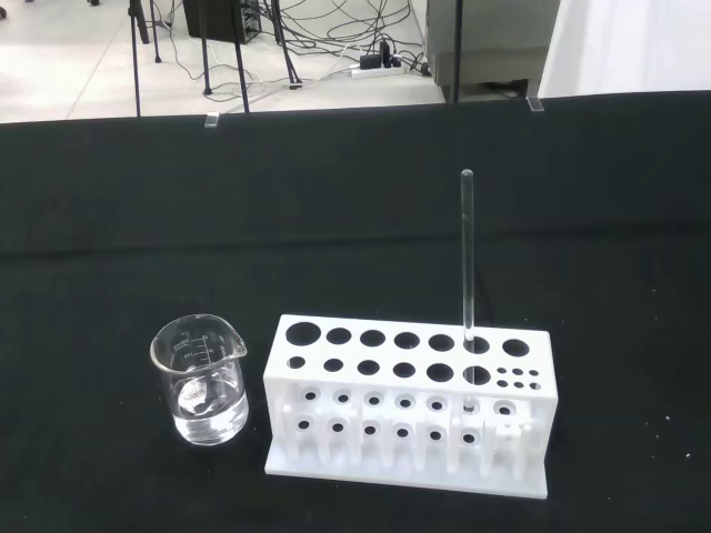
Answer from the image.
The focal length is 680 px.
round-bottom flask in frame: No
proximity winner the point at (578, 324) vs the point at (544, 219): The point at (578, 324)
